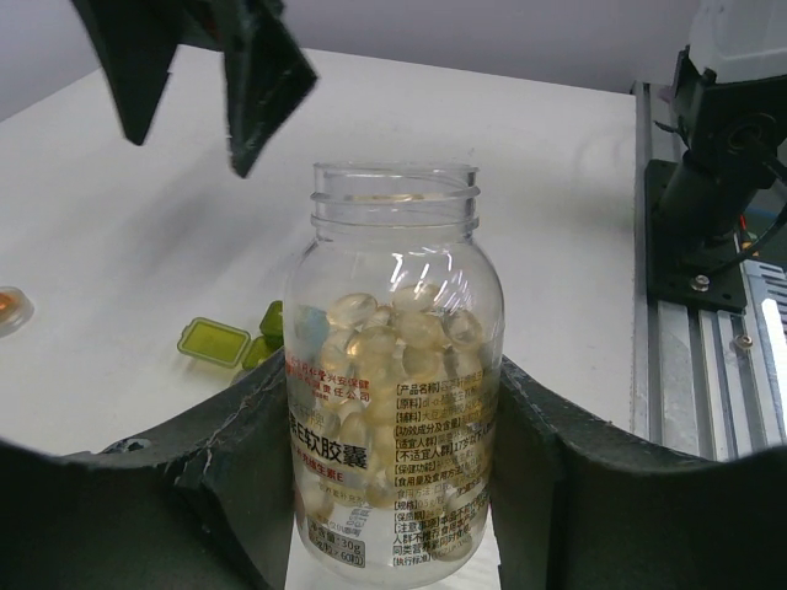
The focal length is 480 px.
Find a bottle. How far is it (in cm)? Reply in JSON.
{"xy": [395, 295], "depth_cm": 9.4}
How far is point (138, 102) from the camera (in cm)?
31.3
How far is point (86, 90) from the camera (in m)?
0.610
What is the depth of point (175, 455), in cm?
6.5
